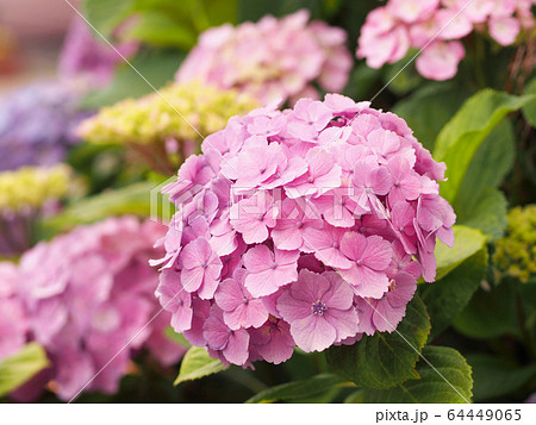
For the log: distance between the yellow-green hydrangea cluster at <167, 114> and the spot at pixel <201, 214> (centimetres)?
Around 19.1 cm.
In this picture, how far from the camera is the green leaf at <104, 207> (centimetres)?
Around 70.2 cm.
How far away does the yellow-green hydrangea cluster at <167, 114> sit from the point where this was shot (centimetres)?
Around 64.0 cm.
